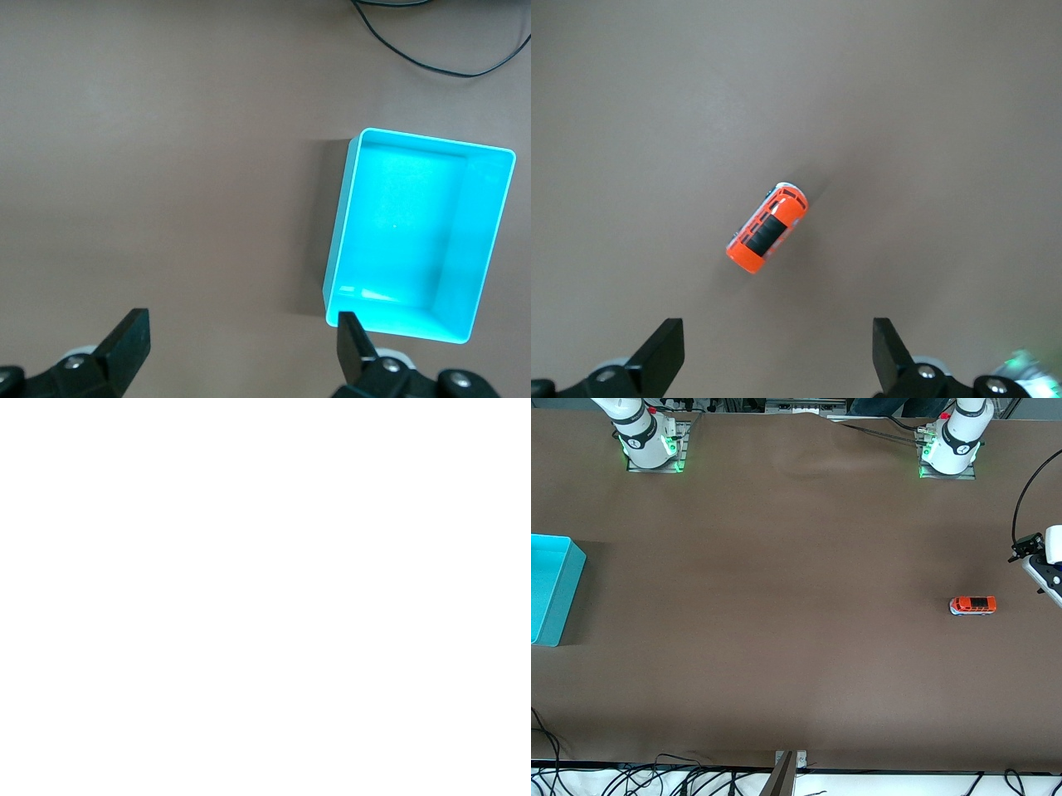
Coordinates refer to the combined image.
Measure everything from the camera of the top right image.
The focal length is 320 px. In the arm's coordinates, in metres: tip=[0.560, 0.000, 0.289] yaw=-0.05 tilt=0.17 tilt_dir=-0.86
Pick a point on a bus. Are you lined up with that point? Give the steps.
Bus: at (767, 228)
Where the gripper would land: (767, 214)
Offset right in the picture ≈ -0.001 m
Offset up in the picture ≈ -0.016 m
Picture right, in the arm's axes = (cos(yaw), sin(yaw)) = (cos(-0.05), sin(-0.05)) = (0.999, -0.050)
Picture up, in the arm's axes = (-sin(yaw), cos(yaw)) = (0.050, 0.999)
Move = offset right × picture right + offset up × picture up = -0.001 × (0.999, -0.050) + (-0.016) × (0.050, 0.999) = (-0.002, -0.016) m
Goal = tip + move = (0.560, 0.000) + (-0.002, -0.016) = (0.558, -0.016) m
Length of the move = √((-0.002)² + (-0.016)²) = 0.016 m
Lined up (within 0.02 m)? 0.016 < 0.02, so yes
